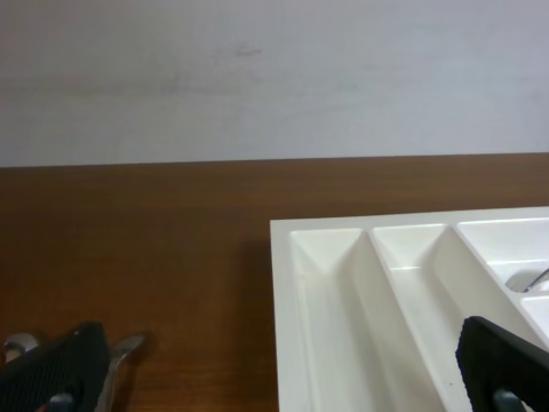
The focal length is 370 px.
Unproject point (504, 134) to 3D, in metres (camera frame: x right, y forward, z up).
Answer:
(0.377, 0.590, 0.117)

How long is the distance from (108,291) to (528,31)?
2.110 feet

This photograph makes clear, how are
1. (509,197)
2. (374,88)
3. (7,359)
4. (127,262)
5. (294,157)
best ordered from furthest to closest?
1. (294,157)
2. (374,88)
3. (509,197)
4. (127,262)
5. (7,359)

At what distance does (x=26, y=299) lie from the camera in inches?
13.88

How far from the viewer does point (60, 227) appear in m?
0.458

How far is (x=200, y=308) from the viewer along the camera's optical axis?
0.335m

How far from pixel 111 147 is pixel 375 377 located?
1.689 ft

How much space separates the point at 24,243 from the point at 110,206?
105 mm

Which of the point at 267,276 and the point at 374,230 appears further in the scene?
the point at 267,276

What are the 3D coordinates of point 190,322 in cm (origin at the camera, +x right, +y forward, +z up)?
(-7.2, 32.2, -10.0)

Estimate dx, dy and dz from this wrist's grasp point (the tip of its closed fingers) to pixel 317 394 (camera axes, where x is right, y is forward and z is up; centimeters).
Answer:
(2.8, 16.7, -10.0)

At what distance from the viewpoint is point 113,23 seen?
0.513 metres

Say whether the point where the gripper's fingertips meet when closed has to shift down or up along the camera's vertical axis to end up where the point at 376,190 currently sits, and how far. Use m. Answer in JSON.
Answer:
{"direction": "up", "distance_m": 0.055}

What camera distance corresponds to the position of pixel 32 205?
0.508 meters

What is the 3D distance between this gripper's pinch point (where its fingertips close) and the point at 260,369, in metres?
0.205

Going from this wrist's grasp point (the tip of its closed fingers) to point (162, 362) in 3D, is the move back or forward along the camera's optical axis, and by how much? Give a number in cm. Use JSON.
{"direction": "forward", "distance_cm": 19.3}

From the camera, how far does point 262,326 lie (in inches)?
12.36

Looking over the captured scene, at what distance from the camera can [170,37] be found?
52.2cm

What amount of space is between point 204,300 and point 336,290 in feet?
0.407

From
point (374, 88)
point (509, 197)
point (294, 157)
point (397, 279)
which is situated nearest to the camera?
point (397, 279)

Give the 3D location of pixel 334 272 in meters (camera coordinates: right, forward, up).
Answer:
(0.058, 0.359, -0.065)

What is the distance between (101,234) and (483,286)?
40.3 cm

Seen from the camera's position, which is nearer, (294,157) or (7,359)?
(7,359)

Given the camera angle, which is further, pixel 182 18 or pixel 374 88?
pixel 374 88

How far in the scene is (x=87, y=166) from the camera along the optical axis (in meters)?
0.611

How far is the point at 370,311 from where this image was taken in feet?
1.044

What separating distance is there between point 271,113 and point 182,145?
0.151 m
